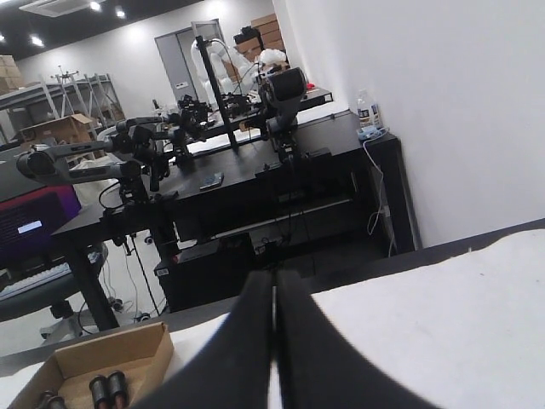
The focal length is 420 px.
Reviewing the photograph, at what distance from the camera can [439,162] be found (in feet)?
3.049

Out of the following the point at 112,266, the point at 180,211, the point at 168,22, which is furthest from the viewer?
the point at 168,22

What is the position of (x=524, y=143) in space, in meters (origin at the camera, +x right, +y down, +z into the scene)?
(0.337, -0.055, 0.563)

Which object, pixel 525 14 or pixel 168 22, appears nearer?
pixel 525 14

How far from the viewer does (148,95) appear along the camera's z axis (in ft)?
18.779

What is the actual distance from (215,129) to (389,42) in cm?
143.0

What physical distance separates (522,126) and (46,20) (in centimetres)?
615.6

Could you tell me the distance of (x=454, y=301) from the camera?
0.470 metres

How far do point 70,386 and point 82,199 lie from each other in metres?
1.633

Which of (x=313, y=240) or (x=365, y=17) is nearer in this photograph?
(x=365, y=17)

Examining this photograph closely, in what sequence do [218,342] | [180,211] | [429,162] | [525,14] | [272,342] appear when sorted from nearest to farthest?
[218,342]
[272,342]
[525,14]
[429,162]
[180,211]

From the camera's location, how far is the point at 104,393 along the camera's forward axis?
1.502 feet

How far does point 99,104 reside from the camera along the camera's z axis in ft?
18.073

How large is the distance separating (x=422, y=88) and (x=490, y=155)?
270 millimetres

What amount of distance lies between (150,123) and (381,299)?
123.3 cm

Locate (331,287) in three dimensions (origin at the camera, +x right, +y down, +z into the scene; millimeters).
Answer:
(79, 139, 565)

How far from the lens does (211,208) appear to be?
4.370 ft

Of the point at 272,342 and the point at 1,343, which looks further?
the point at 1,343

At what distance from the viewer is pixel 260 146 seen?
1803mm

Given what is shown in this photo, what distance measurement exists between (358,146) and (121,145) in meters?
0.745

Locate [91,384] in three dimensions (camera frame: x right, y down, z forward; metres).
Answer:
(-0.206, 0.226, 0.475)

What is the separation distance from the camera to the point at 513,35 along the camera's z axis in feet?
1.692

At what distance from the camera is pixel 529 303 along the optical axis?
435 mm
